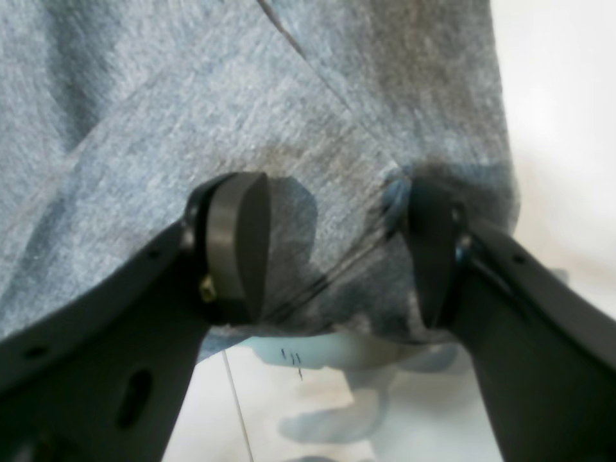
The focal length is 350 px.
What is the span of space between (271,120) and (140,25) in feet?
0.191

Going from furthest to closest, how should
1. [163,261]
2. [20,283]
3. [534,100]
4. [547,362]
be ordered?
[20,283] > [534,100] > [163,261] > [547,362]

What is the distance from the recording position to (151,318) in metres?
0.073

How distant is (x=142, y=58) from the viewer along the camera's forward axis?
13.1 centimetres

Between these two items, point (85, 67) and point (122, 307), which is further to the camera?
point (85, 67)

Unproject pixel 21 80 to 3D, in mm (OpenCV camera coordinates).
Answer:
(-113, -60, 147)

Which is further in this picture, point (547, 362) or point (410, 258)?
point (410, 258)

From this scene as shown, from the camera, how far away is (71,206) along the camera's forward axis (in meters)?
0.137

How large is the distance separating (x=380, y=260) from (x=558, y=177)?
0.216 ft

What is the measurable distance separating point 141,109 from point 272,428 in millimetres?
151

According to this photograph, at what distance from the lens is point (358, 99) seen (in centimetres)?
11.1

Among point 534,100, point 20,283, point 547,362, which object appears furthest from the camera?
point 20,283

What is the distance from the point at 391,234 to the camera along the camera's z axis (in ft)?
0.373

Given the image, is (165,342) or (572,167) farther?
(572,167)

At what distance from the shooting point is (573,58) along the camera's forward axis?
0.101m

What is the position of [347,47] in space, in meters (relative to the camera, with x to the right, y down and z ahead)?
(0.012, -0.056, 0.107)

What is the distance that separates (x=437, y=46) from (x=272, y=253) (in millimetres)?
84

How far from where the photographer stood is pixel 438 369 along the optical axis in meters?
0.141

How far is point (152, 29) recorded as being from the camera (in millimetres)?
127

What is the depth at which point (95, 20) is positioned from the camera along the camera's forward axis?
12.8cm

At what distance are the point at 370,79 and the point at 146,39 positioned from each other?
0.082 m

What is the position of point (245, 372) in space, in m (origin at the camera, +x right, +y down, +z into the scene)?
(-0.029, 0.066, 0.166)

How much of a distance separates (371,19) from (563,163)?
0.253ft
